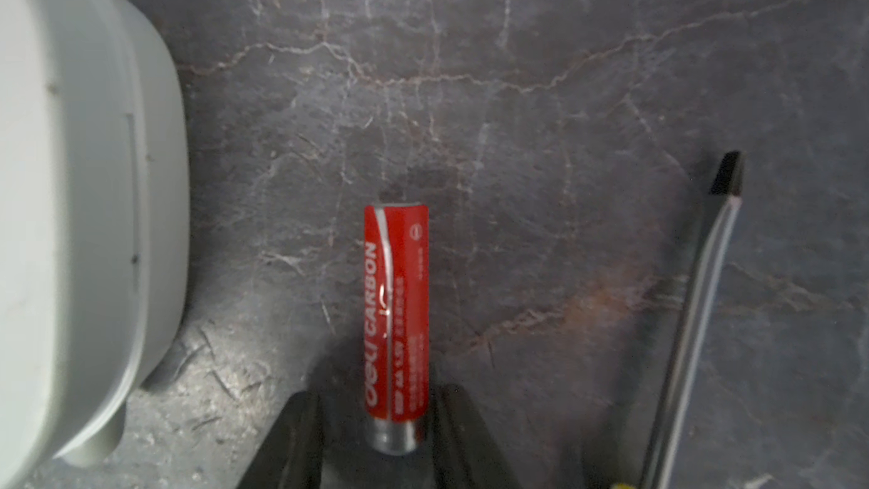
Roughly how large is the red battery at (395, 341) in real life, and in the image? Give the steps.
Real span ≈ 4.9 cm
Edge pixels: (395, 205), (396, 454)
Span in pixels = √((396 - 395)² + (454 - 205)²) = 249 px
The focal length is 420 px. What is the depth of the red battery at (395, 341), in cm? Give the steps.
Depth = focal length × real span / span in pixels = 420 × 4.9 / 249 = 8.3 cm
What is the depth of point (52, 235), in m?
0.061
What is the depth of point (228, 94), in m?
0.096
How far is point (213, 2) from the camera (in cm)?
9.5
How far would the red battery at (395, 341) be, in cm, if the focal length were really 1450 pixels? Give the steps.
Depth = focal length × real span / span in pixels = 1450 × 4.9 / 249 = 28.5 cm
